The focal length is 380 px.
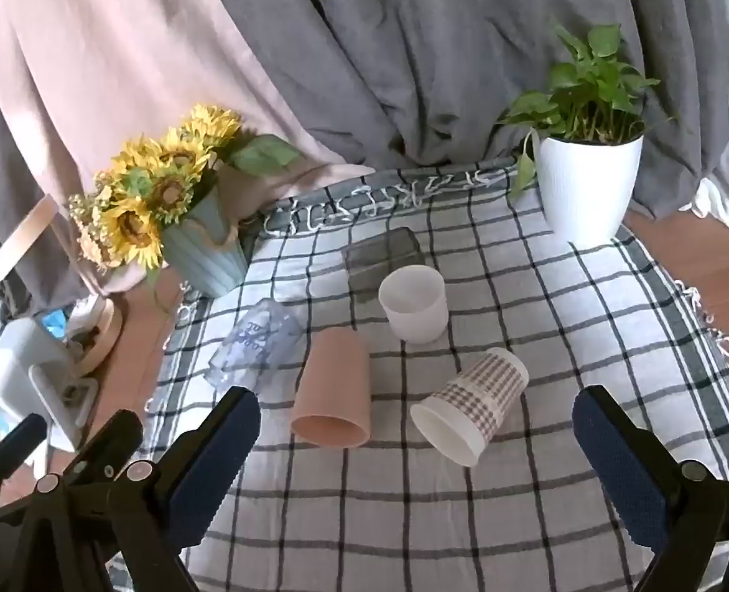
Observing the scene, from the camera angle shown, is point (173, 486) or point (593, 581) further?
point (593, 581)

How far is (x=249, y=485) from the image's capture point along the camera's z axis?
355mm

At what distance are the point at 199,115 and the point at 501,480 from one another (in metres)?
0.573

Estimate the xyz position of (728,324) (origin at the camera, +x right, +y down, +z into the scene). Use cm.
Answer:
(40.7, 4.0, 28.6)

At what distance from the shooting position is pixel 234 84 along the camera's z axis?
0.483 metres

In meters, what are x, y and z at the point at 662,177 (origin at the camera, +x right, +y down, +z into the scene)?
(0.407, -0.163, 0.393)

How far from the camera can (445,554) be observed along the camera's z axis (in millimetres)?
259

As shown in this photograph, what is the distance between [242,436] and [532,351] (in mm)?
332

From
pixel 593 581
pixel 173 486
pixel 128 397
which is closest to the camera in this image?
pixel 173 486

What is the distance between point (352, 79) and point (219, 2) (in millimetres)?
266

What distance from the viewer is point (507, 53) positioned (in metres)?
0.442

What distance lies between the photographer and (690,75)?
0.261 metres

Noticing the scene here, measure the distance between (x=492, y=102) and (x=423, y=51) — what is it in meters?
0.120

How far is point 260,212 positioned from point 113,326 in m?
0.358

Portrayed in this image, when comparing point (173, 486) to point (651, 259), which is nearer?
point (173, 486)

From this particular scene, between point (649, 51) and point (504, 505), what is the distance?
528 millimetres

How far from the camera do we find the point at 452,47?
1.262 feet

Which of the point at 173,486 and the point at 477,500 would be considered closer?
the point at 173,486

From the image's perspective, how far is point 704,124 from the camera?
30.4cm

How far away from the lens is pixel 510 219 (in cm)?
50.7

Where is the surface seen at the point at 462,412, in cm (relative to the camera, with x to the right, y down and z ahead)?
(7.3, 9.1, 27.9)

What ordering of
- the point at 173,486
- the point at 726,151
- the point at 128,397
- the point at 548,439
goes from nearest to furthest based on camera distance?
the point at 173,486 → the point at 548,439 → the point at 726,151 → the point at 128,397

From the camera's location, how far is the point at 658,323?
1.058ft
